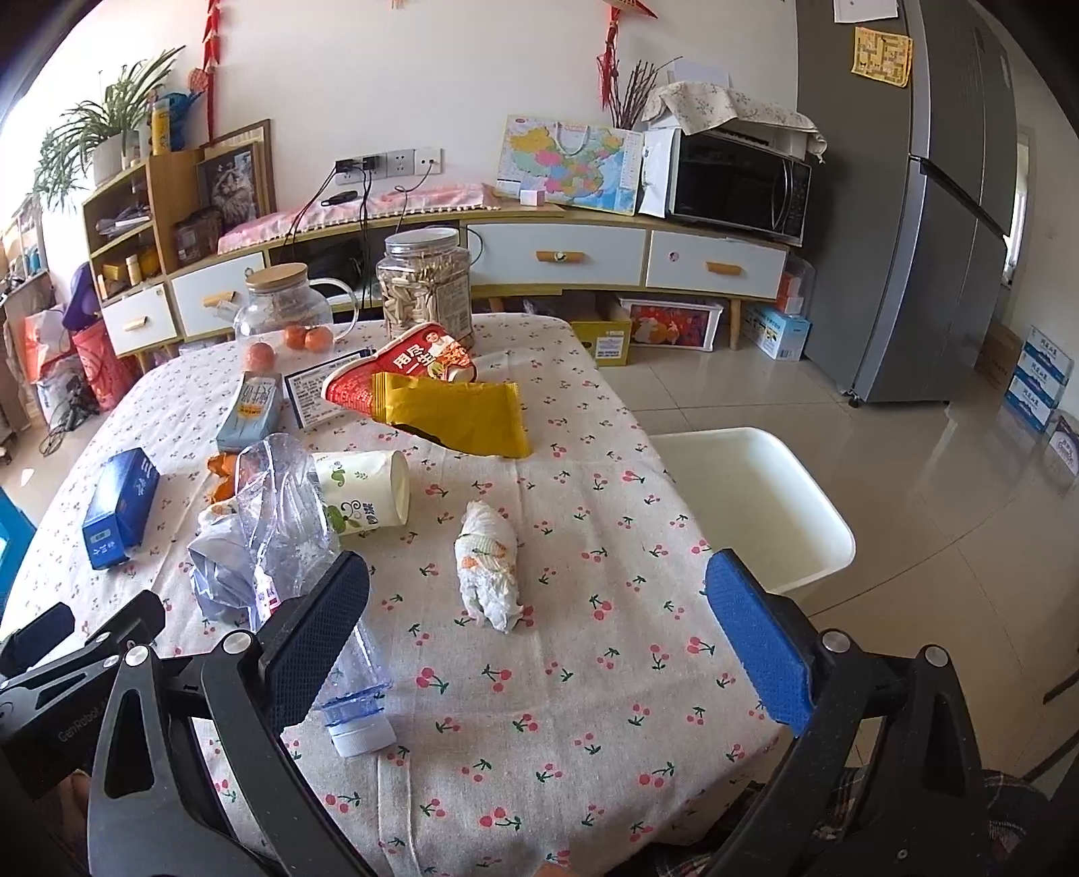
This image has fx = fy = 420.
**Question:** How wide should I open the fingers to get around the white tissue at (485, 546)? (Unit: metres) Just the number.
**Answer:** 0.033

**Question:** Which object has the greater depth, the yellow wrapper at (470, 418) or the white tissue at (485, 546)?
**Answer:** yellow wrapper

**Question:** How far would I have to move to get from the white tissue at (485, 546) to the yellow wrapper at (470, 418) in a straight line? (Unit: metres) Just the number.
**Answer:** 0.123

